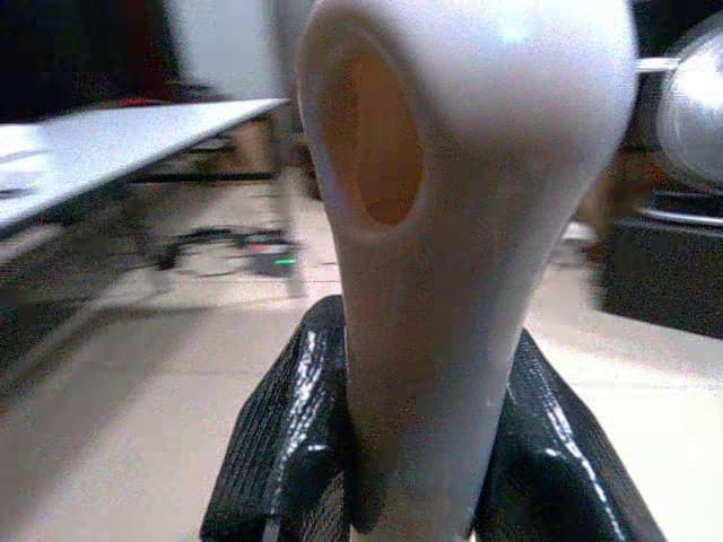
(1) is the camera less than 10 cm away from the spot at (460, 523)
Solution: yes
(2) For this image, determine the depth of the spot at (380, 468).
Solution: about 6.1 cm
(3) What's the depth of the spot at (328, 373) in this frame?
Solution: about 6.3 cm
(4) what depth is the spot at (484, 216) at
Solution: about 6.1 cm
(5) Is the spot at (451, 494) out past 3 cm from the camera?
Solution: yes
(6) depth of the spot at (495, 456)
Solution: about 6.2 cm
